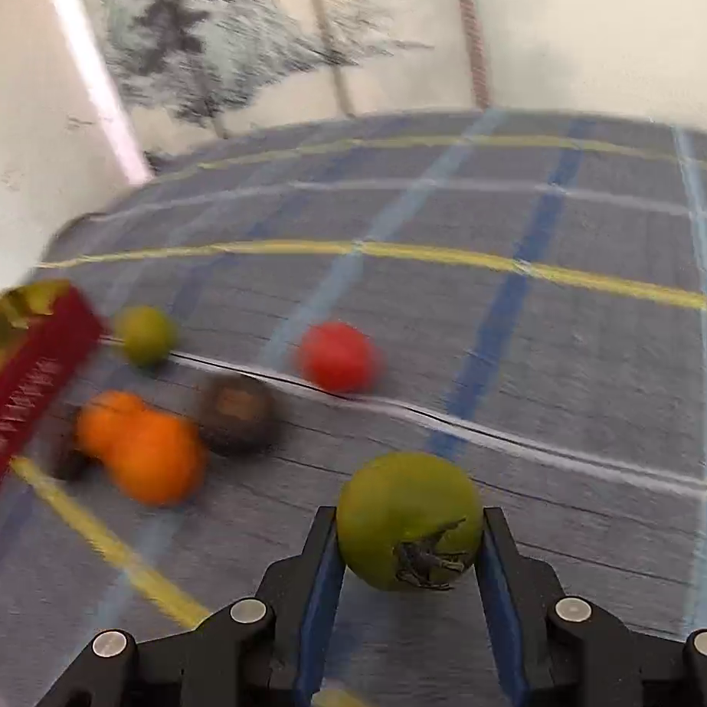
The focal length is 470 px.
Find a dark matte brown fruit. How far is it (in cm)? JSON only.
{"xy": [240, 407], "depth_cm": 17.9}
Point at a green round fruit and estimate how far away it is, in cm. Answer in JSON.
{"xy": [410, 508], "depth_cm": 10.4}
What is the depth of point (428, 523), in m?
0.10
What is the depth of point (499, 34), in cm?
62.0
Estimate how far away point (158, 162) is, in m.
1.45
